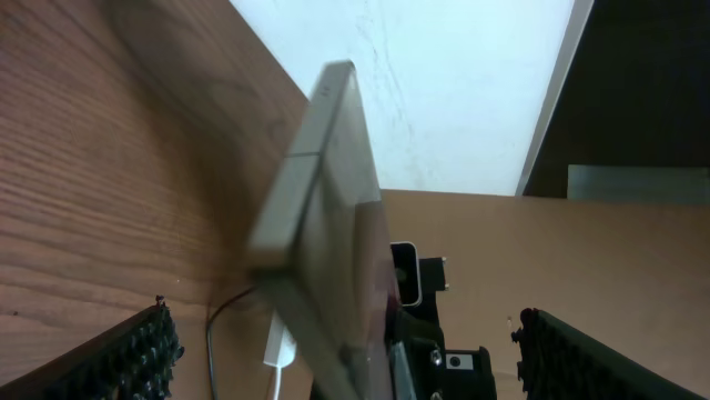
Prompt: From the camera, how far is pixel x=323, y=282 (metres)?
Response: 0.066 metres

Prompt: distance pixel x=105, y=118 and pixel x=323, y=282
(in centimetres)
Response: 30.6 centimetres

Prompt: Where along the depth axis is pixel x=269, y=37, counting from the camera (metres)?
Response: 0.464 metres

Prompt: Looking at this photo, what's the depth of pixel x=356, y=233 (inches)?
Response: 3.9 inches

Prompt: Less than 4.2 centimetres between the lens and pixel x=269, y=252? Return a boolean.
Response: false

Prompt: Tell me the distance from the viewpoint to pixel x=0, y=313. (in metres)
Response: 0.232 metres

